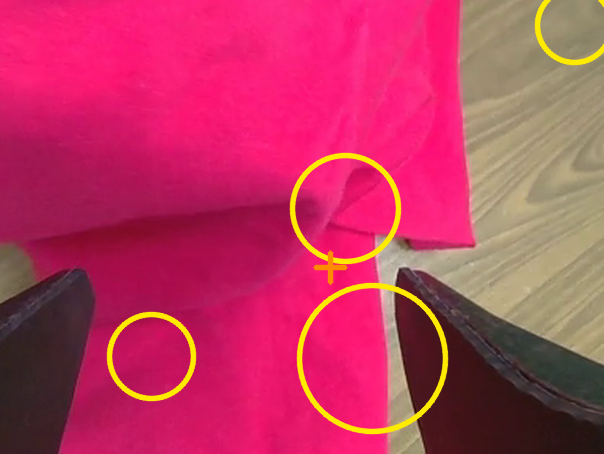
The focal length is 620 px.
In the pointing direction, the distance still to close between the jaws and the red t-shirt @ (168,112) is 27 millimetres.
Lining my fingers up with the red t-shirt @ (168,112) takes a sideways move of 17 millimetres to the left.
